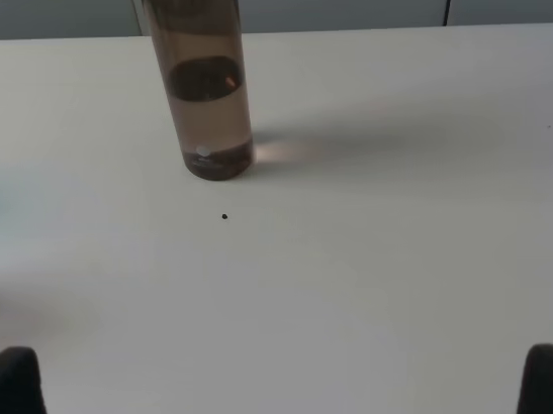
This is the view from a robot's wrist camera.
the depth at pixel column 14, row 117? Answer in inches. 24.3
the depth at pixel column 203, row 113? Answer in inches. 18.9
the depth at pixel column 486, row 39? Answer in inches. 26.7
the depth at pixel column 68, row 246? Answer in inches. 19.3
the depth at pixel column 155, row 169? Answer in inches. 21.7
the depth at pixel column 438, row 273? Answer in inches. 18.0
